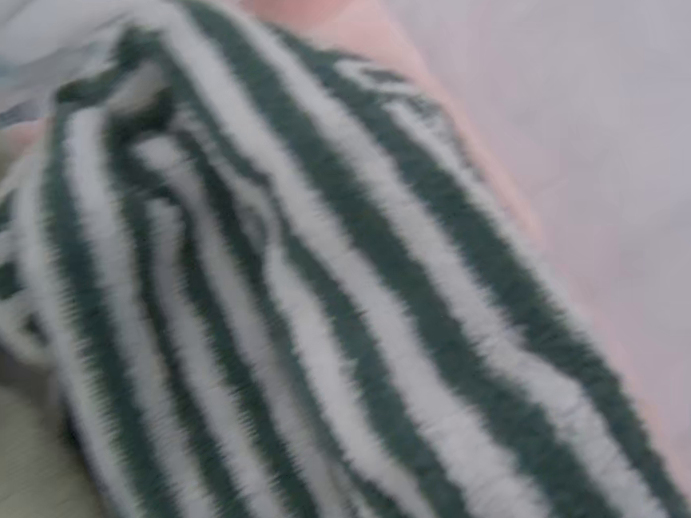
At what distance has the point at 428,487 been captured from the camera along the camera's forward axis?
0.09 metres

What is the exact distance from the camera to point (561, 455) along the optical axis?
0.08 metres

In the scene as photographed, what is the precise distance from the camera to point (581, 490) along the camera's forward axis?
0.08 metres

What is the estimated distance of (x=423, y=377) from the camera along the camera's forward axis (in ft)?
0.32

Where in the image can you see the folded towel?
(337, 340)

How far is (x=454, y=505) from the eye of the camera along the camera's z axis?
8.7 cm

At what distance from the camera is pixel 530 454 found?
8.4cm

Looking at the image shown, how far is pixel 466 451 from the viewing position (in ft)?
0.29

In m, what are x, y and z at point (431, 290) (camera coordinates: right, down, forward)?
(0.018, 0.006, 0.105)

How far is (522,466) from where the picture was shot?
0.275 ft
